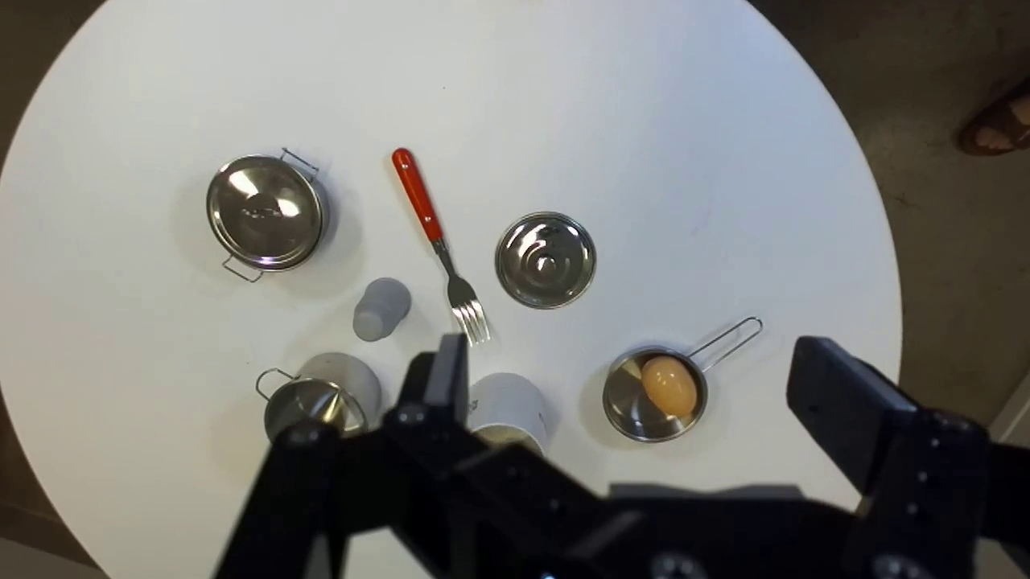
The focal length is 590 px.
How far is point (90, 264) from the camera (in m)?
0.569
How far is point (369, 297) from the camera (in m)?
0.510
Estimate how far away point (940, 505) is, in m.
0.087
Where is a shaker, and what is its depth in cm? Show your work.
Pixel: (381, 310)
Opposite edges: (362, 298), (398, 322)
Size in the image = √((398 - 362)² + (322 - 298)²) = 43 px
True size ≈ 3.7 cm
Distance = focal length · true size / size in the image = 590 · 3.7 / 43 = 50.8 cm
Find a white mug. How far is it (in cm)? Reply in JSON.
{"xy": [505, 420], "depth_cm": 50.0}
